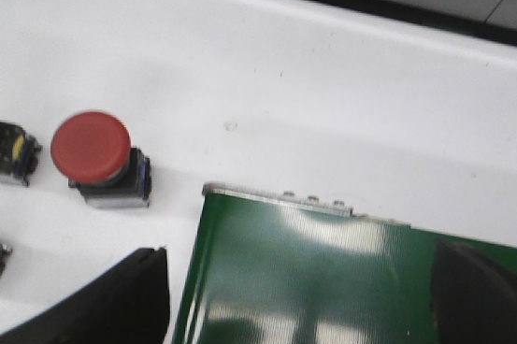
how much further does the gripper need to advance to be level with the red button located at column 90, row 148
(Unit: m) approx. 0.127 m
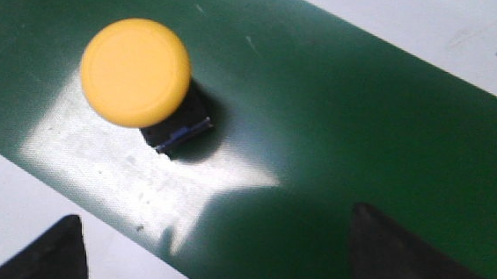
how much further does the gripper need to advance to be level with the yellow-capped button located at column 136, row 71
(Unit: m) approx. 0.049 m
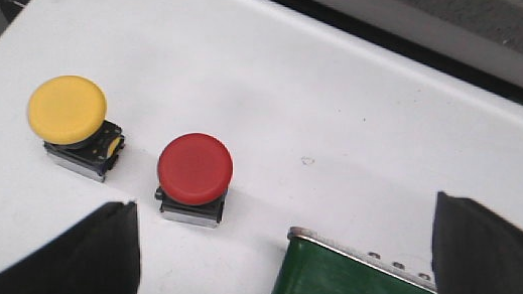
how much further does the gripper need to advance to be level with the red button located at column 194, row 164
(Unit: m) approx. 0.134 m
